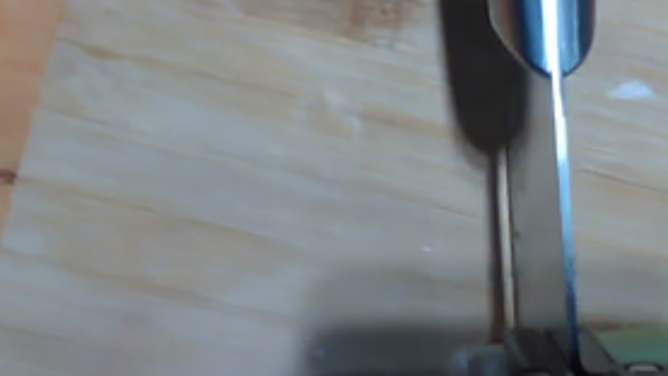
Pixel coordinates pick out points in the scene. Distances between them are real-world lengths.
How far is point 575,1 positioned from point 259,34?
0.116 m

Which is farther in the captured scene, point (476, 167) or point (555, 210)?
point (476, 167)

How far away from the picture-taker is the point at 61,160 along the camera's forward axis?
0.291m

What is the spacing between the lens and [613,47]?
0.290m

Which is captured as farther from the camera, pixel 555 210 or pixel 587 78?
pixel 587 78

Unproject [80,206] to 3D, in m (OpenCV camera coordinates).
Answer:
(-0.067, 0.005, 0.291)

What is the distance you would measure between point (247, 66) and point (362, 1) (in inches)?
1.40

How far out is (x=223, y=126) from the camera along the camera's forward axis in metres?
0.290

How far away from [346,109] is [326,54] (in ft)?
0.052

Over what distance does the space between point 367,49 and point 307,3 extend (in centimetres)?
2.0

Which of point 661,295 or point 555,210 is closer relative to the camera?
point 555,210

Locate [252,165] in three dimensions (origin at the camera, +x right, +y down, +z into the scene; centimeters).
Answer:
(-2.2, -0.6, 29.0)

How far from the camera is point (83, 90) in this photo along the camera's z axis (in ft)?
0.954

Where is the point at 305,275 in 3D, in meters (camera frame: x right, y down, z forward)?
(-0.008, 0.023, 0.290)

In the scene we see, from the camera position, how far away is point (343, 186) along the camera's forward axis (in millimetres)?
290

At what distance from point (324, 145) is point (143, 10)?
0.060m

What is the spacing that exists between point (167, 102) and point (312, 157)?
0.041m

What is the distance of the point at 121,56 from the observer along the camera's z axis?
0.953ft

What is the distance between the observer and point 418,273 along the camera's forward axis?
0.290 metres

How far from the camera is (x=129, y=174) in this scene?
0.291 m

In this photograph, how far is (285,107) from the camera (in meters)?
0.290
